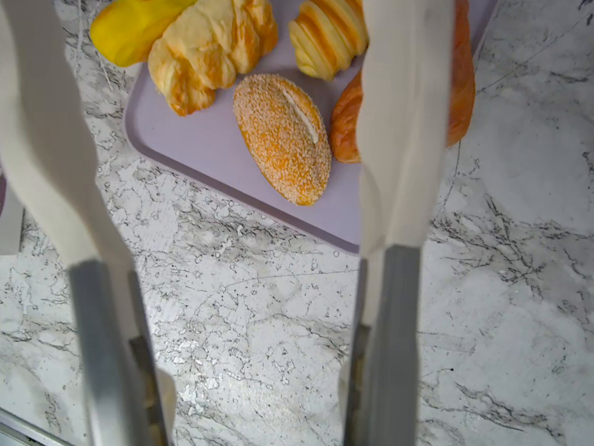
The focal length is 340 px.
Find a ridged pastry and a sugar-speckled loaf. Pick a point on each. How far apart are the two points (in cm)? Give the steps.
Ridged pastry: pixel (328, 39), depth ≈ 26.8 cm
Sugar-speckled loaf: pixel (283, 139), depth ≈ 25.9 cm
Offset across the image ≈ 8.5 cm
Depth offset = 26.8 − 25.9 = 0.9 cm
Distance = √(offset across the image² + depth offset²) = √(8.5² + 0.9²) = 8.5 cm
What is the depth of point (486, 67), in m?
0.295
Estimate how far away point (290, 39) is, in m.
0.283
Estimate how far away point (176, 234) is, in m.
0.329
